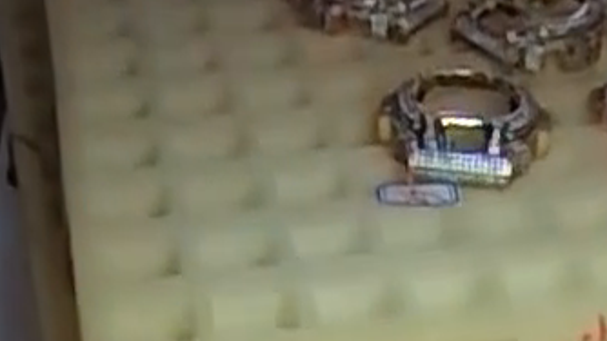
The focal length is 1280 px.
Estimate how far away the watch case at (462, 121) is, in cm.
37.8
